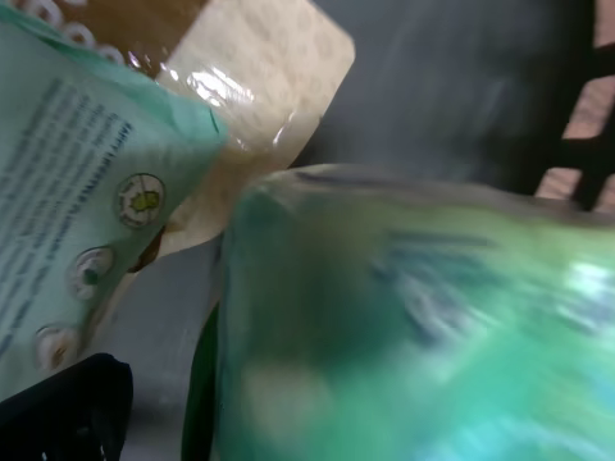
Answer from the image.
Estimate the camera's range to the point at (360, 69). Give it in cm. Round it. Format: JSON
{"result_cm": 14}
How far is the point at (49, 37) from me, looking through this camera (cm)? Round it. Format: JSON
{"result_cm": 9}
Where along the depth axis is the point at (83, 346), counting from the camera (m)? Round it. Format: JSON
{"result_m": 0.10}
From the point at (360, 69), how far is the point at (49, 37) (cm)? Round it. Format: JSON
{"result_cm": 9}
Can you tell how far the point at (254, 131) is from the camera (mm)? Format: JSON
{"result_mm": 122}
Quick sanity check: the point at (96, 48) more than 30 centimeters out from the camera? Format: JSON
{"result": false}
